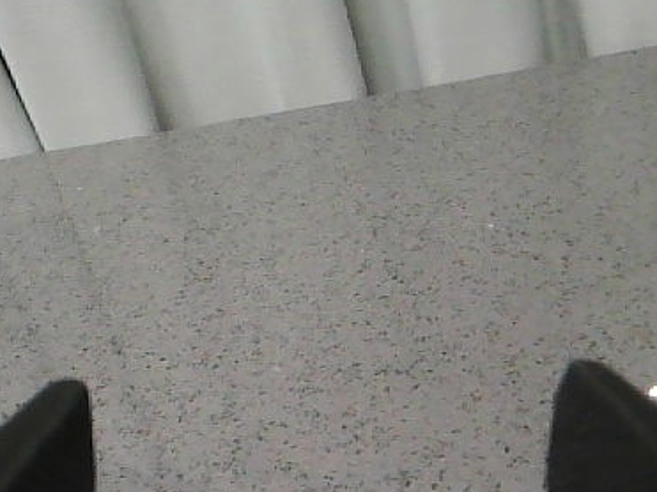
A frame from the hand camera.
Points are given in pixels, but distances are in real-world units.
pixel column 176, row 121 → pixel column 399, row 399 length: 38 cm
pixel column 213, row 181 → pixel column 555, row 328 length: 28 cm
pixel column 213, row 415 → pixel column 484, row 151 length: 25 cm
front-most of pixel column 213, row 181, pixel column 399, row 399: Pixel column 399, row 399
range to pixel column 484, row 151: 55 cm
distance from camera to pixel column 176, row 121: 70 cm
